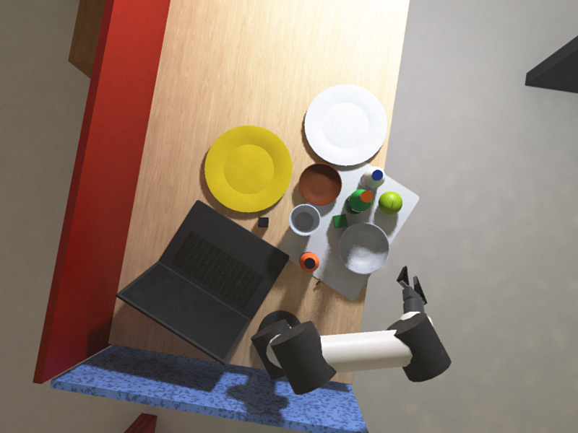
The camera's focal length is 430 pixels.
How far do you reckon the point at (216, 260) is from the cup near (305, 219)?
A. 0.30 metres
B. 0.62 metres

A

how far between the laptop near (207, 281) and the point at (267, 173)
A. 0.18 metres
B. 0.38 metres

B

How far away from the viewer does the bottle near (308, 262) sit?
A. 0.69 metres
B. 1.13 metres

B

